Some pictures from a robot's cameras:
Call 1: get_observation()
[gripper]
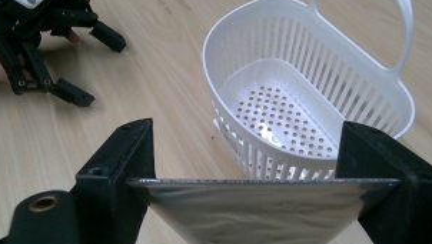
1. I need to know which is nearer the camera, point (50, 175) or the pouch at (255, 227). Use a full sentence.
Comparing how far point (50, 175) and the pouch at (255, 227) are from the camera, the nearer is the pouch at (255, 227).
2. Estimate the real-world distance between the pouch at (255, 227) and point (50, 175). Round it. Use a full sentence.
The distance separating the pouch at (255, 227) and point (50, 175) is roughly 11 in.
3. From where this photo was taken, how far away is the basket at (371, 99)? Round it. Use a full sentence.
The depth of the basket at (371, 99) is 9 in.
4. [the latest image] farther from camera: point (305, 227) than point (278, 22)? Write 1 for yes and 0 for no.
0
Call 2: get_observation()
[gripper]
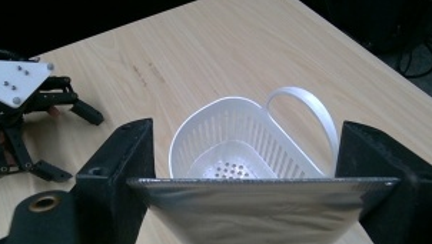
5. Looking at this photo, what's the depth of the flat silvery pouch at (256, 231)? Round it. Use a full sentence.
The distance from the camera to the flat silvery pouch at (256, 231) is 3 in.
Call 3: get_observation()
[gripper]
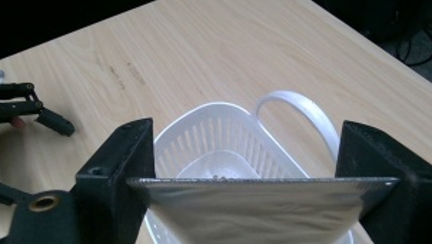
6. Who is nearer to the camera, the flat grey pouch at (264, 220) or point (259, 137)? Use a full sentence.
Between the flat grey pouch at (264, 220) and point (259, 137), the one that comes first in depth is the flat grey pouch at (264, 220).
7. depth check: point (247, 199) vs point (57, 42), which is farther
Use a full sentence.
Ranking point (247, 199) and point (57, 42) by depth, the farther comes out as point (57, 42).
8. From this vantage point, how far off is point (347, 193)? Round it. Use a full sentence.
The camera is separated from point (347, 193) by 3 in.
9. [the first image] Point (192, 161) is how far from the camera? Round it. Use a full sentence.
Seen from the camera, point (192, 161) lies at a depth of 12 in.
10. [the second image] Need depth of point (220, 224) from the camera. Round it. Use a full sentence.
Measured from the camera, point (220, 224) is 3 in away.
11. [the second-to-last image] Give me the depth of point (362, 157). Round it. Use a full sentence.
In camera coordinates, point (362, 157) has a depth of 4 in.
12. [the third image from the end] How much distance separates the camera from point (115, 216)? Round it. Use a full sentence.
The scene depth at point (115, 216) is 3 in.
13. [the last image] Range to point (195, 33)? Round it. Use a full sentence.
The z-distance from the camera to point (195, 33) is 18 in.
